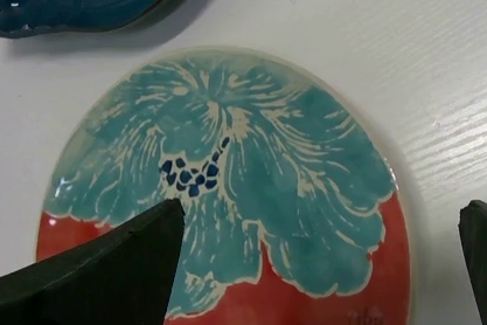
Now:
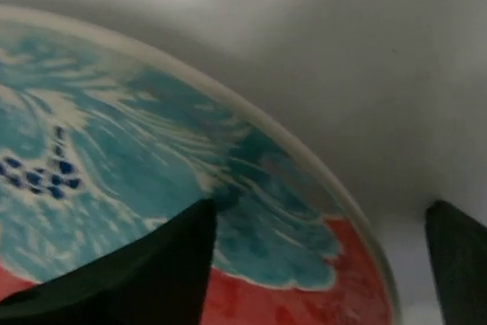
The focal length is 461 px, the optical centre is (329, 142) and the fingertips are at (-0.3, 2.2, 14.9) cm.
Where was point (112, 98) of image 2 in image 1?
[274, 116]
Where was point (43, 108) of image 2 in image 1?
[228, 122]
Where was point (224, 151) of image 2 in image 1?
[326, 156]
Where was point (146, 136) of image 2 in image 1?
[280, 147]
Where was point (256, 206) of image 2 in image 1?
[330, 209]
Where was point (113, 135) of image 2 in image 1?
[258, 146]
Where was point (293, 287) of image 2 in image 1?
[333, 293]
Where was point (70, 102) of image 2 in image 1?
[247, 118]
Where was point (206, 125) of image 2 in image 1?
[324, 134]
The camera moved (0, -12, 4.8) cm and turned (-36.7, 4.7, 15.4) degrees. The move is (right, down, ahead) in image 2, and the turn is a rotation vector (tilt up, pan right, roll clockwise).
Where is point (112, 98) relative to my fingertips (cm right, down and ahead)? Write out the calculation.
Same point in image 1: (274, 116)
Lens distortion: small
Corrected for the turn = (274, 116) rotated by (36.7, -4.7, -15.4) degrees = (157, -213)
Disparity in y = -213 − 98 = -311 px
Pixels from centre = -213 − 142 = -355 px
Depth = (focal length × move down − pixels from centre × move ahead) / disparity = (461 × (-12) − (-355) × 4.8) / (-311) = (-5532 − (-1704)) / (-311) = -3828 / (-311) = 12.3 cm
Right of the camera = (x − centre x) × depth / focal length = (112 − 329) × 12.3 / 461 = -5.8 cm
Down from the camera = (y − centre y) × depth / focal length = (98 − 142) × 12.3 / 461 = -1.2 cm
Offset = (right, down, depth) − fingertips = (-5.8, -1.2, 12.3) − (-0.3, 2.2, 14.9) = (-5.5, -3.4, -2.6) cm
Between the fingers? no
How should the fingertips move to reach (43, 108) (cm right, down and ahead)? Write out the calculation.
Same point in image 1: (228, 122)
Lens distortion: small
Corrected for the turn = (228, 122) rotated by (36.7, -4.7, -15.4) degrees = (104, -187)
Disparity in y = -187 − 108 = -295 px
Pixels from centre = -187 − 142 = -329 px
Depth = (focal length × move down − pixels from centre × move ahead) / disparity = (461 × (-12) − (-329) × 4.8) / (-295) = (-5532 − (-1579.2)) / (-295) = -3952.8 / (-295) = 13.4 cm
Right of the camera = (x − centre x) × depth / focal length = (43 − 329) × 13.4 / 461 = -8.3 cm
Down from the camera = (y − centre y) × depth / focal length = (108 − 142) × 13.4 / 461 = -1.0 cm
Offset = (right, down, depth) − fingertips = (-8.3, -1.0, 13.4) − (-0.3, 2.2, 14.9) = (-8.0, -3.2, -1.5) cm
Between the fingers? no
